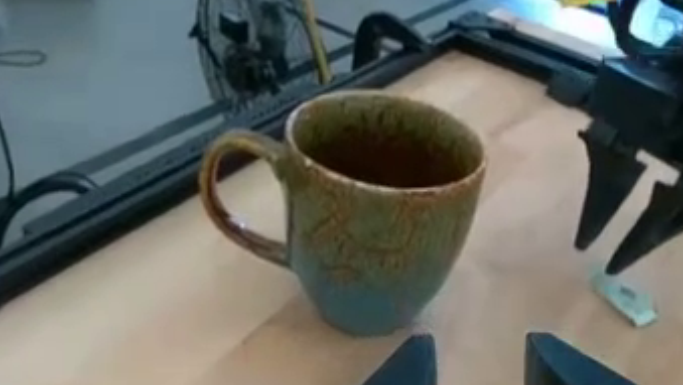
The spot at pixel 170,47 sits two hundred eighty centimetres from the camera.
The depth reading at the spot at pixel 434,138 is thirty-seven centimetres.
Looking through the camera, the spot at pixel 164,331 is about thirty-seven centimetres away.
